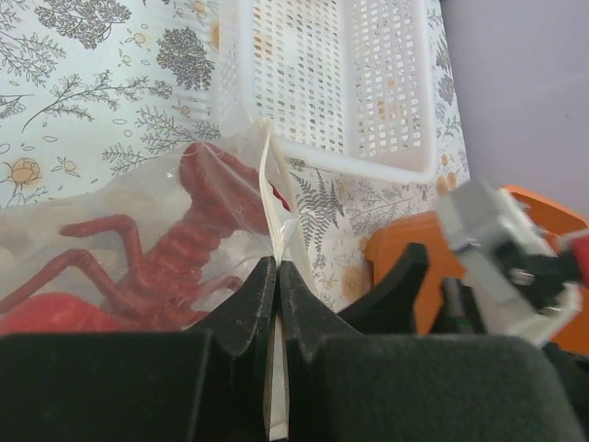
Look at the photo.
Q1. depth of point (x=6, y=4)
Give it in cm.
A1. approx. 27.0 cm

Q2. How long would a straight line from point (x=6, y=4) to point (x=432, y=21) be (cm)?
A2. approx. 66.6 cm

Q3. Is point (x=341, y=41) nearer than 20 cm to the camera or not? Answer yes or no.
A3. no

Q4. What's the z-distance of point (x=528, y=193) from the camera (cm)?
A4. approx. 42.9 cm

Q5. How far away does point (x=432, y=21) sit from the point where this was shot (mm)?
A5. approx. 702 mm

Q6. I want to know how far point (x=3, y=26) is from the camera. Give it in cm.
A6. approx. 26.7 cm

